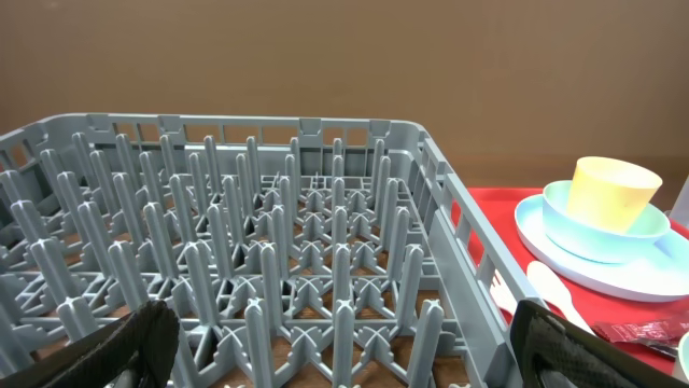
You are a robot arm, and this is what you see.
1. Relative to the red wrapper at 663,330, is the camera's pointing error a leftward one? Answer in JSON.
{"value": "yes"}
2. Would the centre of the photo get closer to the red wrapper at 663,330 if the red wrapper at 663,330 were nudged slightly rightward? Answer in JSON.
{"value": "no"}
